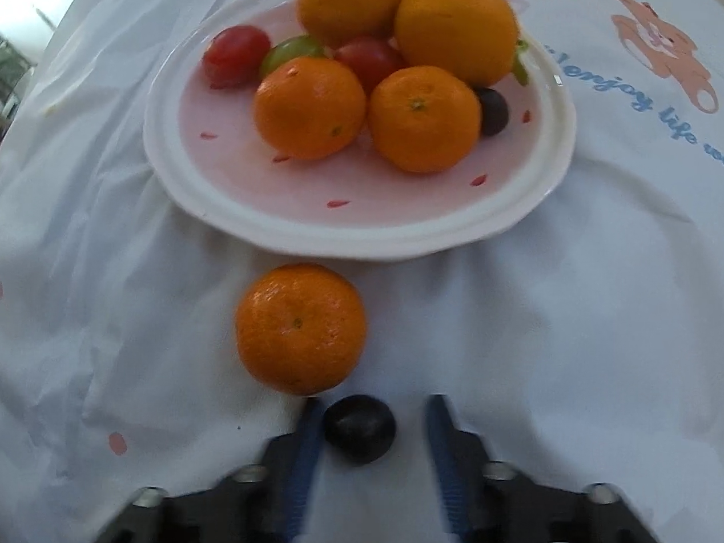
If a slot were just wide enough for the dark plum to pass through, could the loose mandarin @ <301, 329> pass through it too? no
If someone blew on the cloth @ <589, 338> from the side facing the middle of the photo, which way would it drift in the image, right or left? right
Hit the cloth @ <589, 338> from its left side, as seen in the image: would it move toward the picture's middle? no
